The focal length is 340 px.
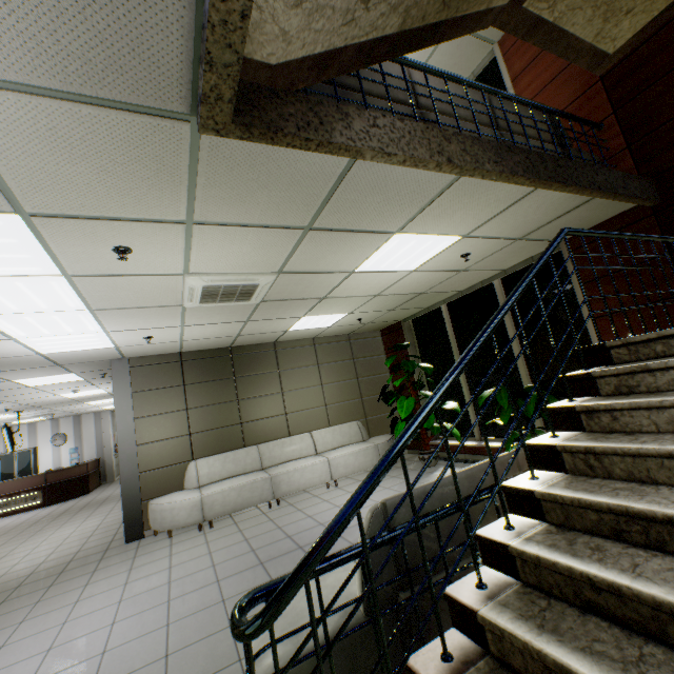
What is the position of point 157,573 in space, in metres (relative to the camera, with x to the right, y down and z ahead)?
(-2.32, 3.06, 4.36)

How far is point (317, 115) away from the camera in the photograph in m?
1.99

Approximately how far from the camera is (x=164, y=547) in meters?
5.30

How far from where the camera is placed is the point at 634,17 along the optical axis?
11.9ft

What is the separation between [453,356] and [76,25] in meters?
7.09

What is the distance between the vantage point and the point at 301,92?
2461 millimetres

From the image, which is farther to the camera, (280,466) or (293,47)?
(280,466)

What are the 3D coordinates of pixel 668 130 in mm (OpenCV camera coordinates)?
(3739, -2336, 3805)

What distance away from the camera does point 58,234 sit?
2461mm

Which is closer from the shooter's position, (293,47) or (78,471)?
(293,47)

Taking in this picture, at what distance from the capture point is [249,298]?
4457mm

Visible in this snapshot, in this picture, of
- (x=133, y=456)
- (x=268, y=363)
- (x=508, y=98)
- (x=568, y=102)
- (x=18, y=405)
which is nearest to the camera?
(x=508, y=98)

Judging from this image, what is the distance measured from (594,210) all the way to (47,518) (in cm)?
1441

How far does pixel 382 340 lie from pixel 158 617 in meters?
7.14

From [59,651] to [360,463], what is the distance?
5.08m

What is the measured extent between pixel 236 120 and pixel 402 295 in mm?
4674

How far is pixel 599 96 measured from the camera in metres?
4.34

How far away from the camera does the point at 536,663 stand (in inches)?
50.4

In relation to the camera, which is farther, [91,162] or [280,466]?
[280,466]

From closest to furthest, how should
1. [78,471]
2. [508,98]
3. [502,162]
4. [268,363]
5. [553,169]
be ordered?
[502,162]
[553,169]
[508,98]
[268,363]
[78,471]

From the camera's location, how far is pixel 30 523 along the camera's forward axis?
9.46m

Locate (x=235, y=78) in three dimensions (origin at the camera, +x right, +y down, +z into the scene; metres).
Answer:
(-0.45, -1.15, 1.50)

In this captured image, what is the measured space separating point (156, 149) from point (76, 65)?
1.64 ft
